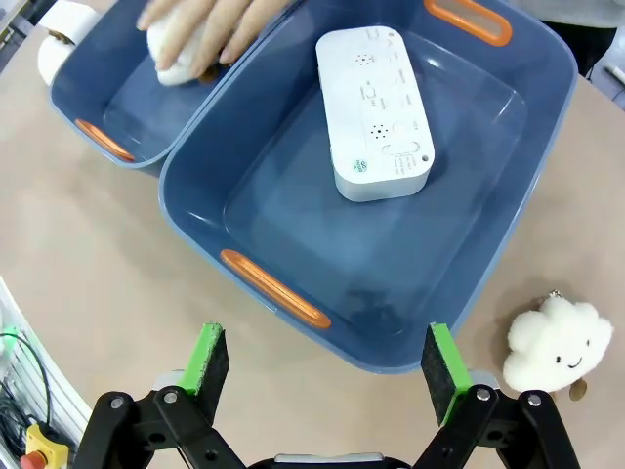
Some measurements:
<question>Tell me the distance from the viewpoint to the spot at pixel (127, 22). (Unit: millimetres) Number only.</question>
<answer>287</answer>
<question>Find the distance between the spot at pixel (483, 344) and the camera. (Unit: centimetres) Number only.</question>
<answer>25</answer>
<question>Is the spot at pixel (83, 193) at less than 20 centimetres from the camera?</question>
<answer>No</answer>
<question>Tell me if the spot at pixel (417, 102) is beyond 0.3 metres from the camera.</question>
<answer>No</answer>
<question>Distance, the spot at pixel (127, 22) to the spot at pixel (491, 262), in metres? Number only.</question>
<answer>0.40</answer>
